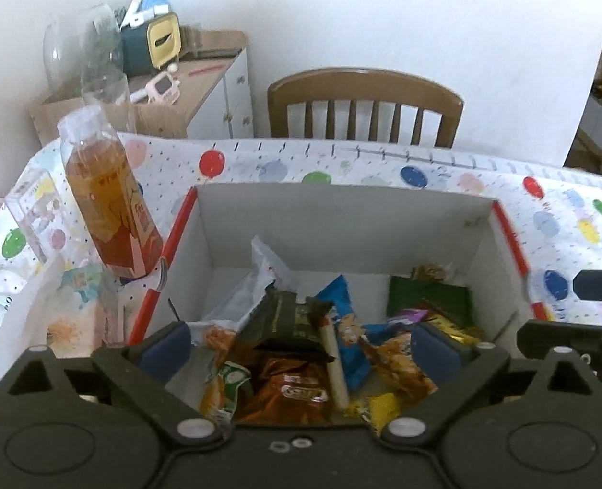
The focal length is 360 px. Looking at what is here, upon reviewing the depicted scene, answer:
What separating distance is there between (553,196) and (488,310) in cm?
32.5

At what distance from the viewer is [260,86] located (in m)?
1.086

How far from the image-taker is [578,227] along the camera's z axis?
0.415 metres

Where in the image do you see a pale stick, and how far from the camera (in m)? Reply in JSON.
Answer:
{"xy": [335, 366], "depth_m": 0.261}

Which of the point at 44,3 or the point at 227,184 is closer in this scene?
the point at 227,184

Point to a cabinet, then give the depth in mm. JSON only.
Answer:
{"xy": [200, 84], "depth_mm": 696}

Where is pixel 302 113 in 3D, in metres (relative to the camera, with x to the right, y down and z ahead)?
(0.003, -0.306, 0.799)

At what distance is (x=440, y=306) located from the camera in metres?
0.320

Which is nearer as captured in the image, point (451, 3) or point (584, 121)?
point (451, 3)

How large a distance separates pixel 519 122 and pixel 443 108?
24.48 inches

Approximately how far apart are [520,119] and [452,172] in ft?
2.928

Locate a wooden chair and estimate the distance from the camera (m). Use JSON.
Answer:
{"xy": [364, 85], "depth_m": 0.739}

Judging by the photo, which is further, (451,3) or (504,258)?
(451,3)

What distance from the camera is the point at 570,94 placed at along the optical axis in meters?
0.962

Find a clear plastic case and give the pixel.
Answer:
(35, 213)

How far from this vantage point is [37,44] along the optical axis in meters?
0.491

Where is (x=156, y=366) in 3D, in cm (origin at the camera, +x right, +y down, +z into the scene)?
(-4.6, 3.9, 10.3)

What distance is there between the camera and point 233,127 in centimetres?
89.2

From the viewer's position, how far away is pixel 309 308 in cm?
25.2

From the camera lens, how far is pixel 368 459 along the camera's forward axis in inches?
2.11

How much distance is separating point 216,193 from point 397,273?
19.6 centimetres

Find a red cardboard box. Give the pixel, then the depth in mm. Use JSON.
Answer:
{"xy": [510, 237], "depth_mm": 259}
